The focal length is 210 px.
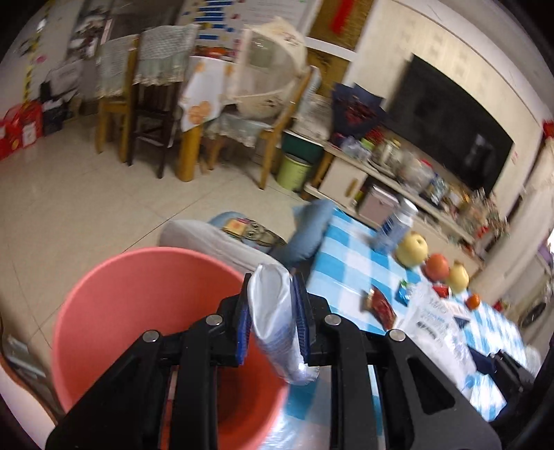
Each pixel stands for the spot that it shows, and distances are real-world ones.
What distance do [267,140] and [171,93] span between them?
666 mm

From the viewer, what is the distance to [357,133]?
128.3cm

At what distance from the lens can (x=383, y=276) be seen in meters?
0.384

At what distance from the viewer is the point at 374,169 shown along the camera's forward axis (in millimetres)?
1279

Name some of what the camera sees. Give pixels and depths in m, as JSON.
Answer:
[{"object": "pink bin", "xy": [145, 311], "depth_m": 0.217}, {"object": "table", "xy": [350, 249], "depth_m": 0.419}, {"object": "crushed bottle", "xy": [275, 318], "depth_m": 0.082}]

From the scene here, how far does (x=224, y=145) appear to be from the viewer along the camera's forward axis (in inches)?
65.20

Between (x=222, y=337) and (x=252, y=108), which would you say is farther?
(x=252, y=108)

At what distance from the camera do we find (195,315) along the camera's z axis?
0.244 meters

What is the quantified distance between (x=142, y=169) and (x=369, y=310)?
4.824 ft

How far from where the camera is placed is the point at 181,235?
305mm

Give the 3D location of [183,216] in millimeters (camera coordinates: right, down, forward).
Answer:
(-455, -49, 1006)

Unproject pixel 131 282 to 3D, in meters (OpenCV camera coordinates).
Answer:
(-0.156, 0.061, 0.189)

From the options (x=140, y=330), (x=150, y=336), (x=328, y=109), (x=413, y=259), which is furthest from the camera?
(x=328, y=109)

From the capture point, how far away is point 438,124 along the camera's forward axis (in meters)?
1.120

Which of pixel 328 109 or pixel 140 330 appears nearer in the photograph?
pixel 140 330

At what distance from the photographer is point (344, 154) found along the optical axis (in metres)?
1.282

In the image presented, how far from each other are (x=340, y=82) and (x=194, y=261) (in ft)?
5.518

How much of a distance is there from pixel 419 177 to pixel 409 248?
1.053 m
